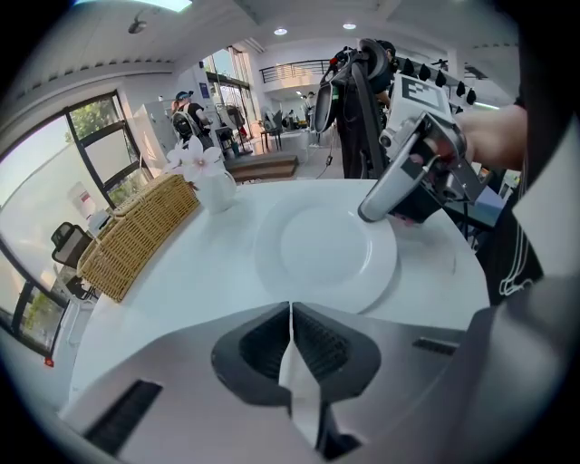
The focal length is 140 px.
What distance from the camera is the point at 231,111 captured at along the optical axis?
2.547 m

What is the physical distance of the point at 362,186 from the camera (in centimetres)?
26.6

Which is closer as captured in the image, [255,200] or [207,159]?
[207,159]

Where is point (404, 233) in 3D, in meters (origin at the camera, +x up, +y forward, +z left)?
(0.001, 0.160, -0.166)

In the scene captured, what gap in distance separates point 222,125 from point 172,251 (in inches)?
172.02

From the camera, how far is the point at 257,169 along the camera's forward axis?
95.35 inches

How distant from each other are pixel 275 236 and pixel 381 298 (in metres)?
0.139

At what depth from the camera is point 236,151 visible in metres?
3.208

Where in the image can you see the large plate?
(325, 254)

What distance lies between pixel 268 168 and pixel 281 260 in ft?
8.509

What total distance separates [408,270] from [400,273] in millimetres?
13

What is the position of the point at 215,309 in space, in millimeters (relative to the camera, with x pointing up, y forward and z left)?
(-82, 127, 80)

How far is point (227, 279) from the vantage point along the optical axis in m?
0.154

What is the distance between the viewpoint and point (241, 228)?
218 mm

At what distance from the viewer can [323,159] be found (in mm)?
2572

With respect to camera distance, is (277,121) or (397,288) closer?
(397,288)

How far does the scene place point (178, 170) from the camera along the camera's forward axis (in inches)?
7.42

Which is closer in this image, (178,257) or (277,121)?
(178,257)
